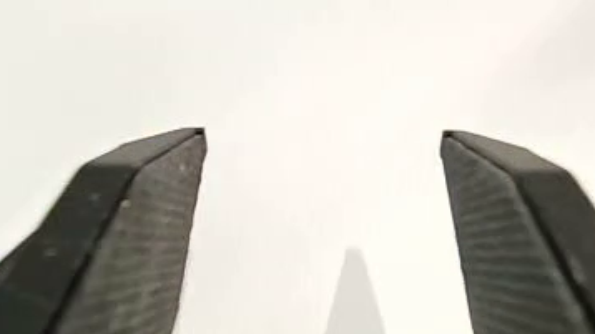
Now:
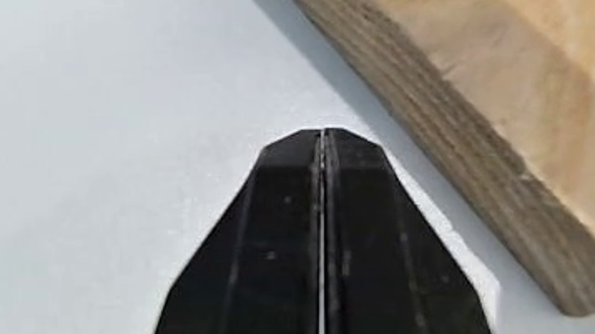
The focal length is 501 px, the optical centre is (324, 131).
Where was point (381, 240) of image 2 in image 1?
on the gripper
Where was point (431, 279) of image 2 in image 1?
on the gripper
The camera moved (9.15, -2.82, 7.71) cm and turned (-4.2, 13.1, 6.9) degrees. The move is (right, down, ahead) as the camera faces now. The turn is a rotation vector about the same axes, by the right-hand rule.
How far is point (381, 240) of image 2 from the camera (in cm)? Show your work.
Same point in image 1: it moves with the camera, so can't triangulate
Depth: about 6.5 cm
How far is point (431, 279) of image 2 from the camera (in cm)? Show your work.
Same point in image 1: it moves with the camera, so can't triangulate
Depth: about 6.1 cm
